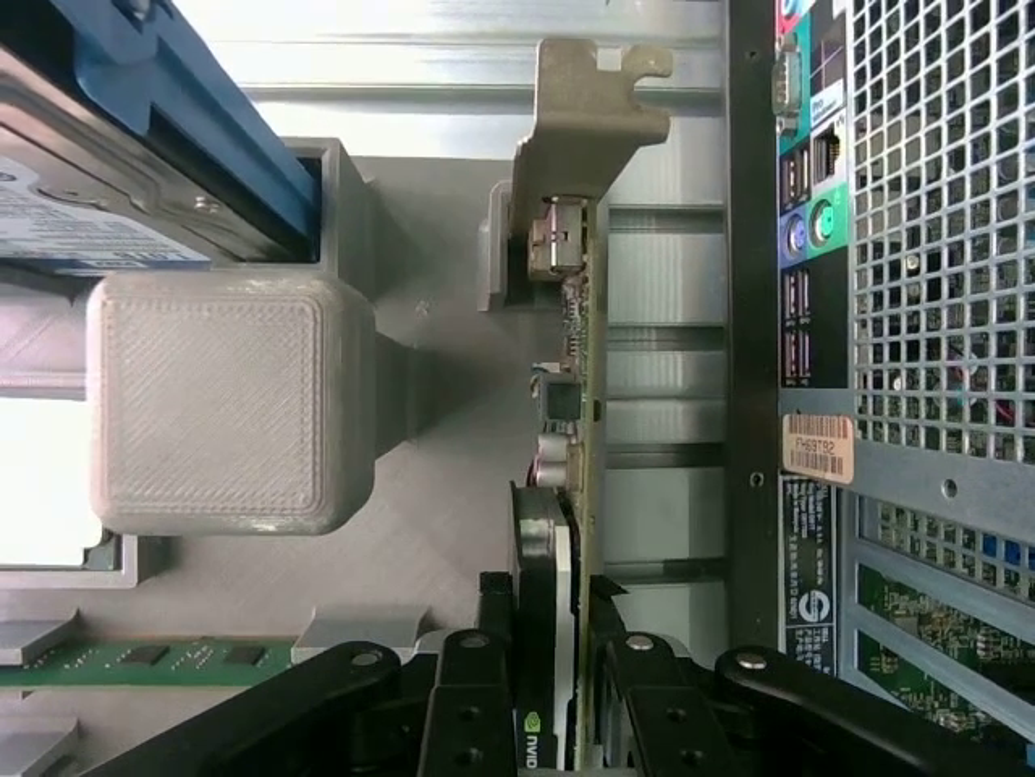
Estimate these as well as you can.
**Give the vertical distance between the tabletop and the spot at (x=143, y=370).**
0.142 m.

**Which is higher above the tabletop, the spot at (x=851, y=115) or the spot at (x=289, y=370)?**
The spot at (x=289, y=370).

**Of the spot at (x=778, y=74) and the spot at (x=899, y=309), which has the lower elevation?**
The spot at (x=778, y=74).

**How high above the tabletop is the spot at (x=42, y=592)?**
0.000 m.

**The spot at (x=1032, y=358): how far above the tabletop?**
0.111 m.

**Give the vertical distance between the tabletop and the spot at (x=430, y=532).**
0.000 m.

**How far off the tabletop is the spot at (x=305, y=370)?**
0.142 m.

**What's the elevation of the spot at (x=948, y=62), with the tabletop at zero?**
0.091 m.

